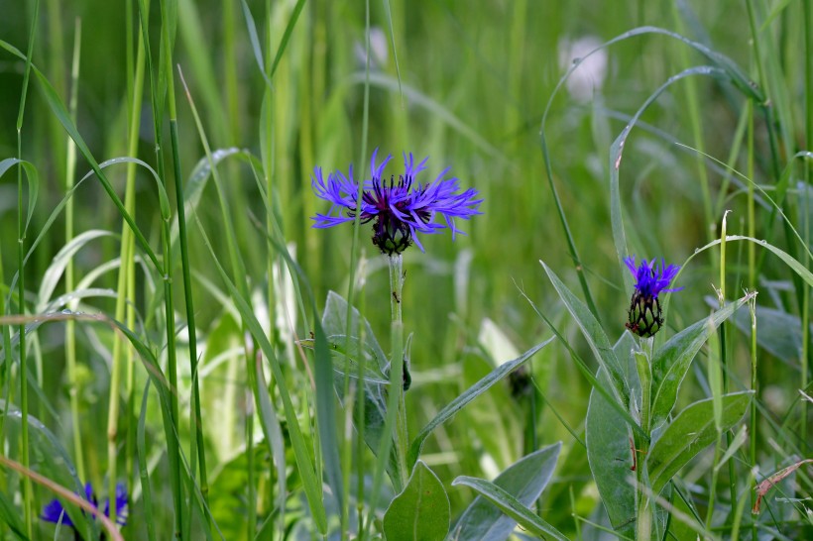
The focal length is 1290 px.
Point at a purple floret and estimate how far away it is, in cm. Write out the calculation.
Position in the image: (395, 202)
Opposite edges: (313, 190), (478, 208)
Size in the image = √((478 − 313)² + (208 − 190)²) = 166 px
Physical size ≈ 5.8 cm
Distance from the camera = focal length × physical size ÷ size in the image = 1290 × 5.8 ÷ 166 = 45.1 cm
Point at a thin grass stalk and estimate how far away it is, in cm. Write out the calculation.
Position in the image: (167, 270)
Opposite edges: (163, 4), (182, 535)
Size in the image = √((182 − 163)² + (535 − 4)²) = 531 px
Physical size ≈ 18.7 cm
Distance from the camera = focal length × physical size ÷ size in the image = 1290 × 18.7 ÷ 531 = 45.4 cm
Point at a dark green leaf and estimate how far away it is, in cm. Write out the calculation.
Position in the image: (594, 338)
Opposite edges: (540, 261), (629, 399)
Size in the image = √((629 − 540)² + (399 − 261)²) = 164 px
Physical size ≈ 5.7 cm
Distance from the camera = focal length × physical size ÷ size in the image = 1290 × 5.7 ÷ 164 = 44.8 cm
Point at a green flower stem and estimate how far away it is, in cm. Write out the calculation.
Position in the image: (398, 363)
Opposite edges: (396, 254), (402, 484)
Size in the image = √((402 − 396)² + (484 − 254)²) = 230 px
Physical size ≈ 8.0 cm
Distance from the camera = focal length × physical size ÷ size in the image = 1290 × 8.0 ÷ 230 = 44.9 cm
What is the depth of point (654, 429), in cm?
44.9
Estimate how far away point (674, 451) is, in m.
0.438
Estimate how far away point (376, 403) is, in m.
0.476
